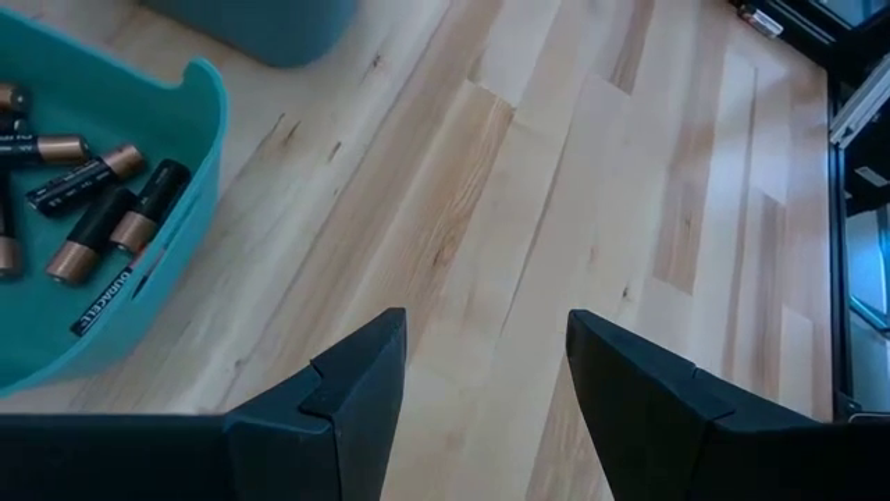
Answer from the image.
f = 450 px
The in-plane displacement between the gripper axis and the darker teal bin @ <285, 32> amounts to 9.8 centimetres to the left and 8.6 centimetres up.
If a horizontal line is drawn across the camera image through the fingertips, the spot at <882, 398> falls below it.
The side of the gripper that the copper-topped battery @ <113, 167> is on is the left.
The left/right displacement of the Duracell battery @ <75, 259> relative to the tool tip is 17.6 centimetres to the left.
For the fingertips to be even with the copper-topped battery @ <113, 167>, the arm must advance 11.8 centimetres.
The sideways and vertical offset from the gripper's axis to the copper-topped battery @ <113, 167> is 17.2 centimetres to the left and 2.2 centimetres up.
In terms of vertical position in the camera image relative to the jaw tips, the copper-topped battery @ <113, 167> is further up.
